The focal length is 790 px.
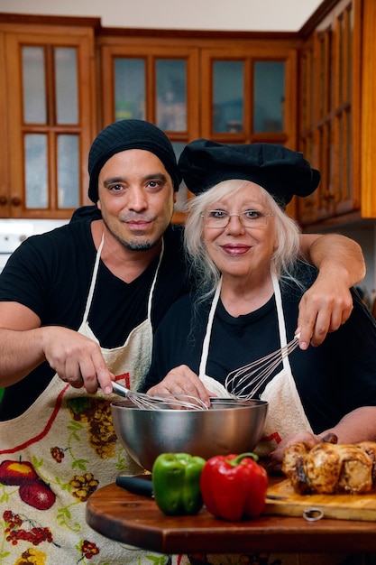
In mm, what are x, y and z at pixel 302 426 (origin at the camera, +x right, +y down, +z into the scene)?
(217, 273, 1498)

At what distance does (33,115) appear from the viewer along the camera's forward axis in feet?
11.8

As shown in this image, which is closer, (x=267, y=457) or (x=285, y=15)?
(x=267, y=457)

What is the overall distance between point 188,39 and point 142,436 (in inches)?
110

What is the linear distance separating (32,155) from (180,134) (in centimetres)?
70

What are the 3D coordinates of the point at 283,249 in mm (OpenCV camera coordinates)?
(202, -69, 1666)

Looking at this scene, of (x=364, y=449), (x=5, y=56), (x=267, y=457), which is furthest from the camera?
(x=5, y=56)

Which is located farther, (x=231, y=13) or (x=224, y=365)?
(x=231, y=13)

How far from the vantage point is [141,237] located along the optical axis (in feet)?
5.63

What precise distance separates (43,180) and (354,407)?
2.46 meters

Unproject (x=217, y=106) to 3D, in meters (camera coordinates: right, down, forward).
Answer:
(0.14, -0.84, 3.75)

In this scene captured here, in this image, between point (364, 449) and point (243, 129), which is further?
point (243, 129)

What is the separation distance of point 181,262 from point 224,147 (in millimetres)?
341

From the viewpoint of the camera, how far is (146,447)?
125 centimetres

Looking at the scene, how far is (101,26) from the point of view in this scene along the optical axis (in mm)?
3662

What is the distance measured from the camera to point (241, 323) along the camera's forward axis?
1607 millimetres

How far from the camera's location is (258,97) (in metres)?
3.77

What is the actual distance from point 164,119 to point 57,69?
0.54 m

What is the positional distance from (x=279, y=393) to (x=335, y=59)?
2.07m

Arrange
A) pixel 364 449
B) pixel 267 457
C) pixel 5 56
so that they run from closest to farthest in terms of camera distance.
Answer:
pixel 364 449
pixel 267 457
pixel 5 56

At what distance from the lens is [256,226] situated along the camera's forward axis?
5.28 feet

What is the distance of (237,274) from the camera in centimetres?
161

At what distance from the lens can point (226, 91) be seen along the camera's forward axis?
147 inches
